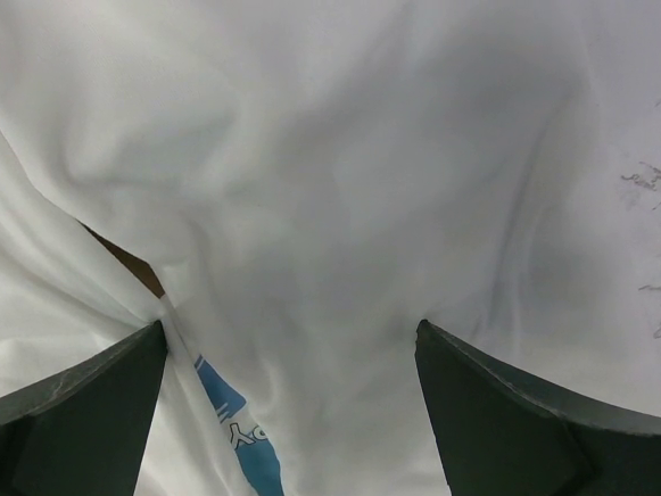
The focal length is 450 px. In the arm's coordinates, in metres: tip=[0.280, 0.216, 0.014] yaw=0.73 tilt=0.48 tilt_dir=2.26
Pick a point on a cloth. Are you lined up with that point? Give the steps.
Cloth: at (331, 175)
Going straight down, the gripper lands at: (288, 336)
Offset right in the image ≈ 0.012 m
Offset up in the image ≈ 0.052 m
Image right, in the arm's axes = (cos(yaw), sin(yaw)) = (cos(0.73), sin(0.73)) = (0.745, 0.667)
Image up, in the arm's axes = (-sin(yaw), cos(yaw)) = (-0.667, 0.745)
Move = offset right × image right + offset up × image up = 0.012 × (0.745, 0.667) + 0.052 × (-0.667, 0.745) = (-0.026, 0.047) m
Target = tip + move = (0.280, 0.216) + (-0.026, 0.047) = (0.254, 0.263) m
Distance to move = √((-0.026)² + 0.047²) = 0.054 m
Lined up (within 0.02 m)? 0.054 ≥ 0.02, so no
